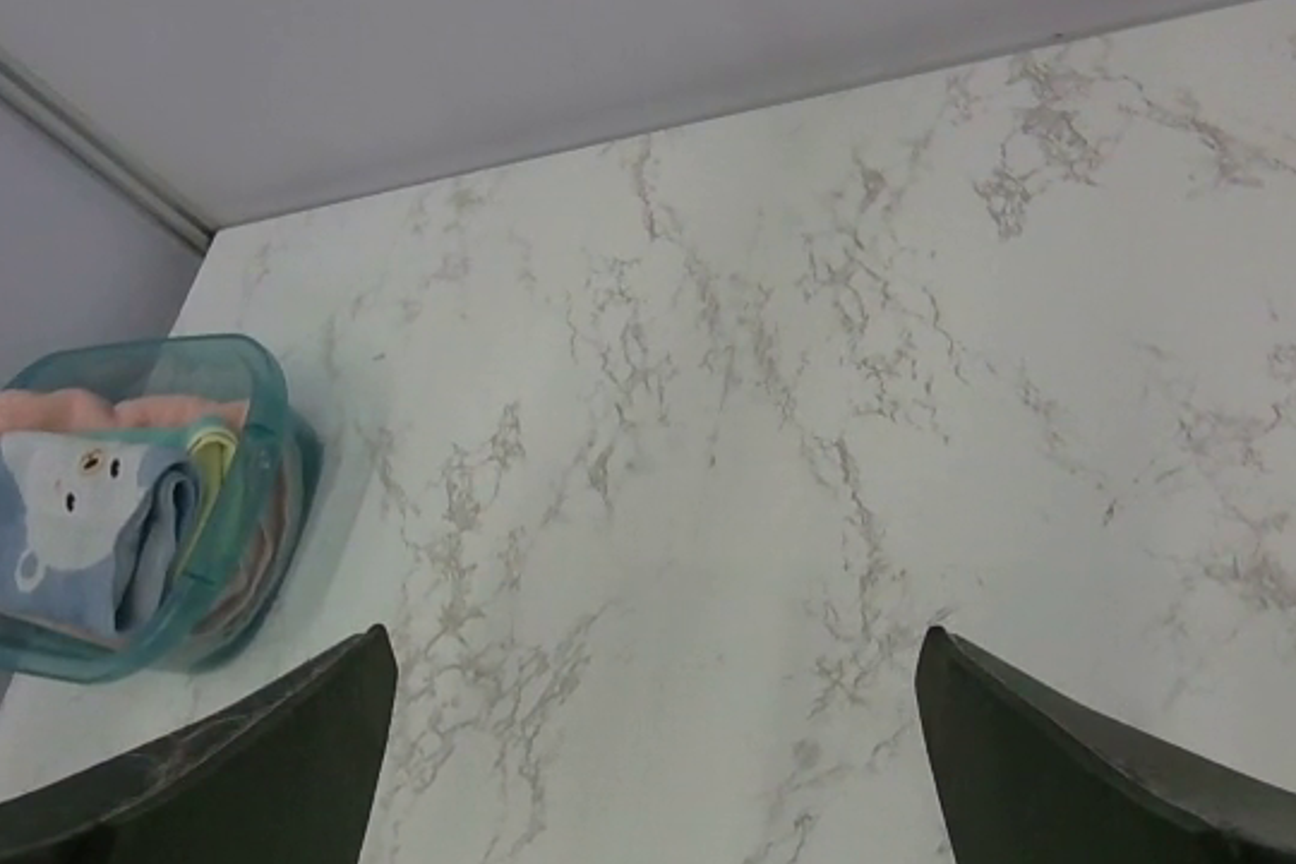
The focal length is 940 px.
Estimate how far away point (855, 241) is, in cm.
54.3
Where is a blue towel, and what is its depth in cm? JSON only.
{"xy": [78, 524], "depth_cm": 68.0}
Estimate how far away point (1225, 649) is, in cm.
37.2
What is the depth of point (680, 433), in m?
0.541
